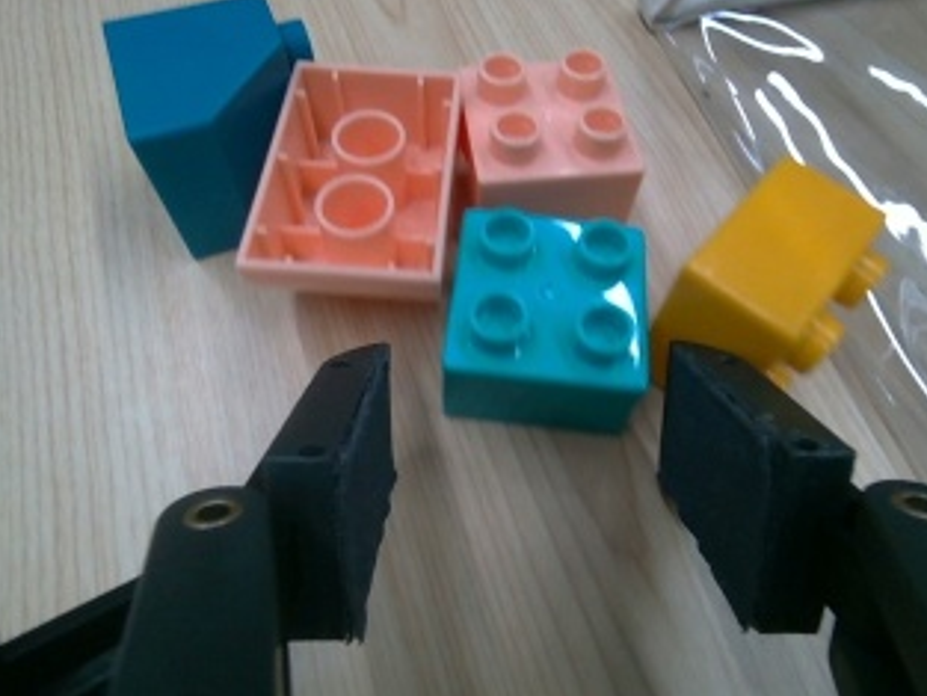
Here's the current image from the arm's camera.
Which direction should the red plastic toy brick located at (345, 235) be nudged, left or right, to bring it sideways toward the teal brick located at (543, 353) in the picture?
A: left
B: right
B
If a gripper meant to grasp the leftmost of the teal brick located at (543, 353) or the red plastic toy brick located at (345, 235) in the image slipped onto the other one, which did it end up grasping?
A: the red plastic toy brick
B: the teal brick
B
